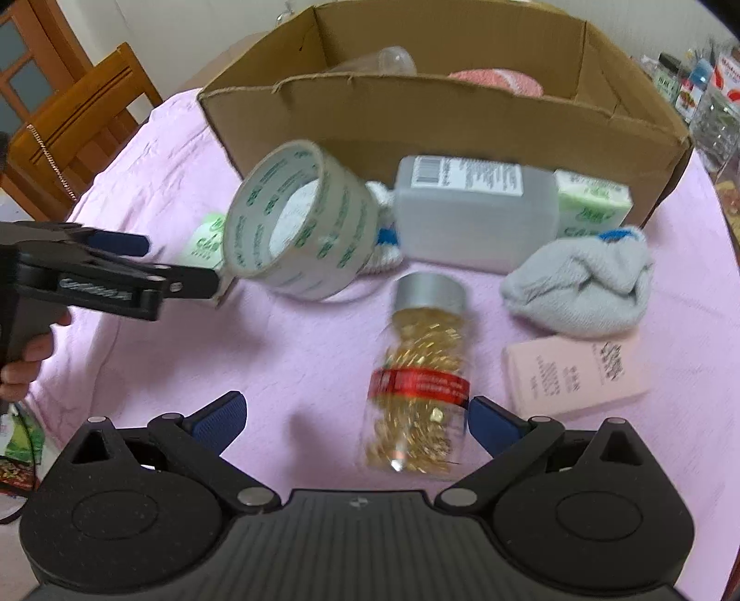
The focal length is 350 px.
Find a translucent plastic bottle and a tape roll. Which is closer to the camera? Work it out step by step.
Translucent plastic bottle: at (420, 389), depth: about 13.1 cm
Tape roll: at (332, 245), depth: about 16.2 cm
Compare the depths: 13.1 < 16.2
Answer: translucent plastic bottle
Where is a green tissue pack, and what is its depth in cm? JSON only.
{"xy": [595, 207], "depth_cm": 13.9}
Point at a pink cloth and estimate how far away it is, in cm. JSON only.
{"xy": [299, 362], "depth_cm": 19.3}
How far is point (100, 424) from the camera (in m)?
0.071
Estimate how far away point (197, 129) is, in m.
0.337
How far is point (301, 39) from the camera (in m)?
0.250
